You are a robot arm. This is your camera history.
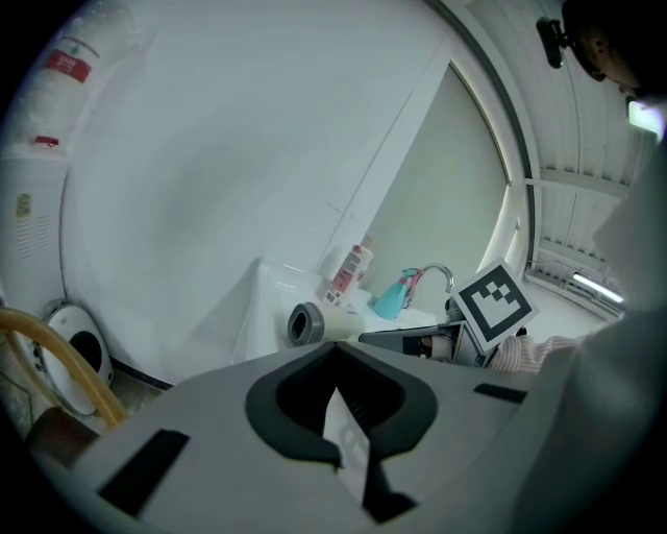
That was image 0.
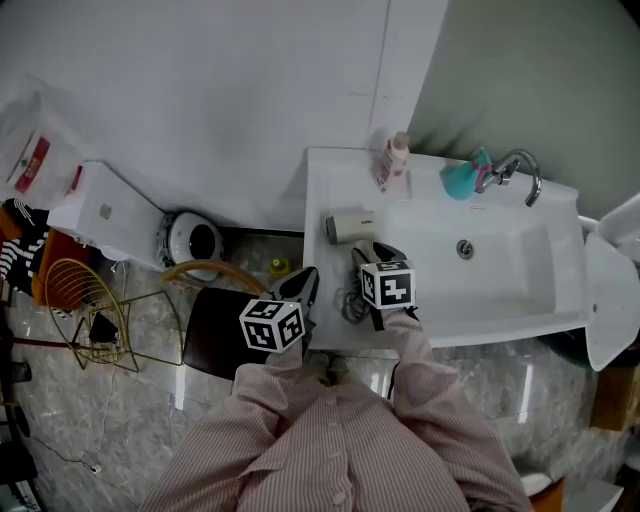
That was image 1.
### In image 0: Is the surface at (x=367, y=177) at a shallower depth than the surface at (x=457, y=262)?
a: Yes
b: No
a

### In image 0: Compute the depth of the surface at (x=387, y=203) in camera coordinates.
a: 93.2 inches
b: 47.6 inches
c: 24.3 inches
c

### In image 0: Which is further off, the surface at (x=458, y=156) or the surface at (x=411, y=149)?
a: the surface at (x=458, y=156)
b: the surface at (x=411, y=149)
a

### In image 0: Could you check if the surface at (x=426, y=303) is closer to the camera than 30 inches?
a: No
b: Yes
a

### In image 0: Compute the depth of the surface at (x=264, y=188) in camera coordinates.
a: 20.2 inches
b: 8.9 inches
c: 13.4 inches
c

